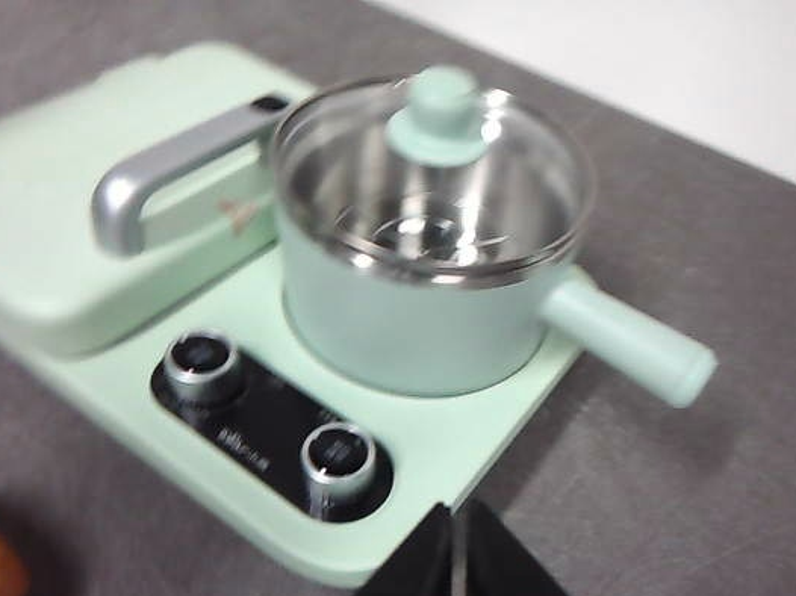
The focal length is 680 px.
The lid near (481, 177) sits 288 mm from the gripper's fingertips.
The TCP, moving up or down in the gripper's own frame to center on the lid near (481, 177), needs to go 30 mm up.
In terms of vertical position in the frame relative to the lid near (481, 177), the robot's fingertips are further down.
